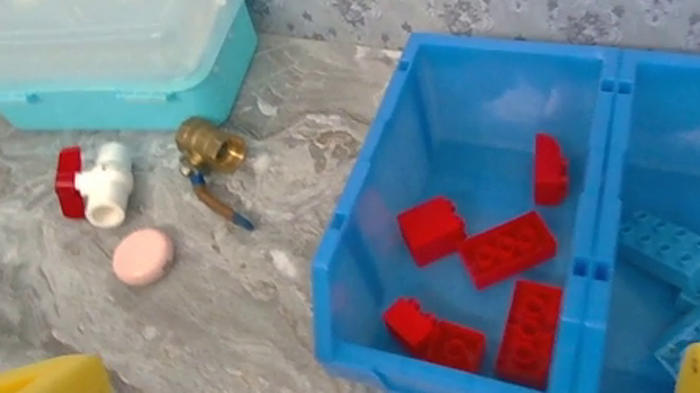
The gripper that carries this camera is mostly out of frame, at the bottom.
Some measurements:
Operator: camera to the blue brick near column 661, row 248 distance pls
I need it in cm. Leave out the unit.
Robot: 39.9
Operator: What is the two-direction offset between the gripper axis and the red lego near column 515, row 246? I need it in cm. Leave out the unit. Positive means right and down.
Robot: (9.3, 18.2)
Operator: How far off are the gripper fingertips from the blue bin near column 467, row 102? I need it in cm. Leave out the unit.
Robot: 40.6
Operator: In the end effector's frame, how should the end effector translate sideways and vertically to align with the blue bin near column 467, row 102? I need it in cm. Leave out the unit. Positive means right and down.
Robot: (6.4, 10.5)
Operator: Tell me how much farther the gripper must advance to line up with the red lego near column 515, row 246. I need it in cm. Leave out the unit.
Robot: 29.9
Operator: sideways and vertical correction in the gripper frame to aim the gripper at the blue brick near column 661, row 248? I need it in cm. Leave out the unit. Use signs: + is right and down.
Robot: (18.0, 15.9)
